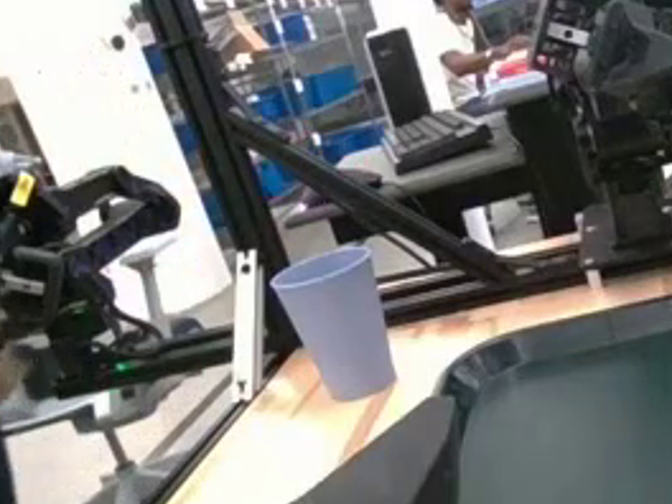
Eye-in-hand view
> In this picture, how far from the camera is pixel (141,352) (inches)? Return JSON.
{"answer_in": 42.3}
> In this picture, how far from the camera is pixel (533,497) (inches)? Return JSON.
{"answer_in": 18.0}
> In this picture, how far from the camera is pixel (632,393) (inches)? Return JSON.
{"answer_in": 21.0}
